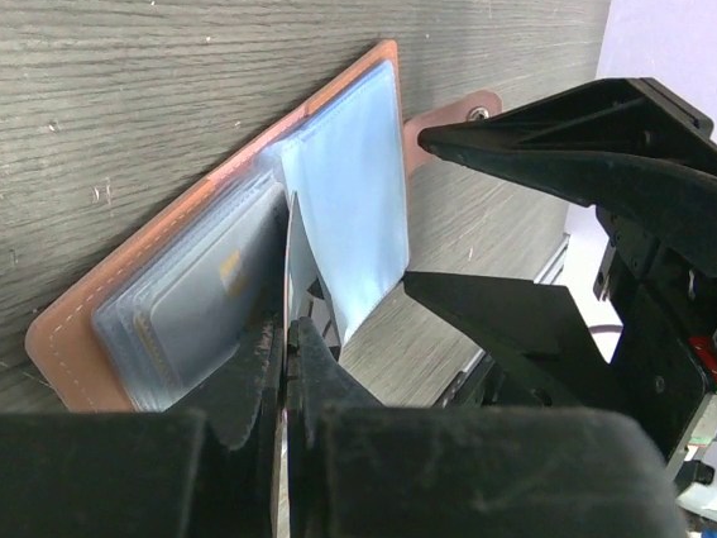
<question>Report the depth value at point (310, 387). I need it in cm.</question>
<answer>Approx. 9.0 cm.</answer>
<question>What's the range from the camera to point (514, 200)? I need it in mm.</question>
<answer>Approx. 428 mm.</answer>
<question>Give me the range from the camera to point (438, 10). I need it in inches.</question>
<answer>Approx. 9.2 in.</answer>
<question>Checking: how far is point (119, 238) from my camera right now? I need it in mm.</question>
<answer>Approx. 118 mm.</answer>
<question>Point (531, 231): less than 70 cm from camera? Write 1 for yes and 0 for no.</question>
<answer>1</answer>
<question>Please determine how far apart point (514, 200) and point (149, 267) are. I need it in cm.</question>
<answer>Approx. 35.4 cm.</answer>
